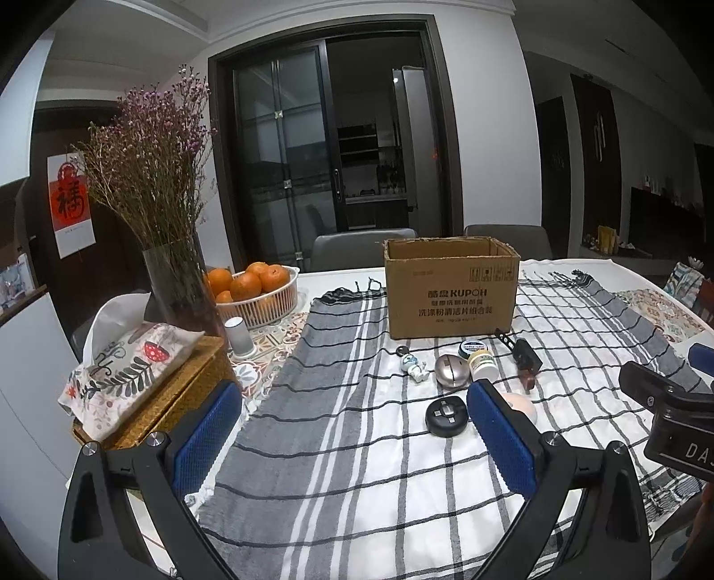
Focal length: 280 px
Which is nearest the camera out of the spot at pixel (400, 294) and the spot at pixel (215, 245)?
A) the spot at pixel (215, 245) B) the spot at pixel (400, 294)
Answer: B)
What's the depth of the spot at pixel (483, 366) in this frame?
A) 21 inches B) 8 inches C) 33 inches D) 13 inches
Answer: D)
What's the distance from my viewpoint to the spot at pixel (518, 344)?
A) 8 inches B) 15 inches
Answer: B)
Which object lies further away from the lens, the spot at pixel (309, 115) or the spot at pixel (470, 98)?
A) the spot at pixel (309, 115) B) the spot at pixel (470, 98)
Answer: A)
